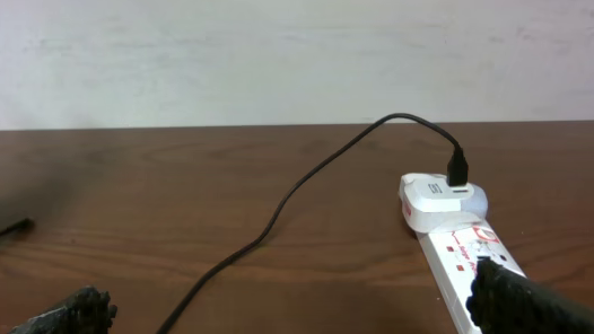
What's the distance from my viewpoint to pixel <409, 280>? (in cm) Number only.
32
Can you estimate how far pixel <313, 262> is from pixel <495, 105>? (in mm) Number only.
435
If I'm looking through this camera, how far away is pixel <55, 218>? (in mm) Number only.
401
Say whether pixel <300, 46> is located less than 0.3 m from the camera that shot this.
No.
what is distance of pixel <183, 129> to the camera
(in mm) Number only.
612
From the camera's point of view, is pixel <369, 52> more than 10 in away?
Yes.
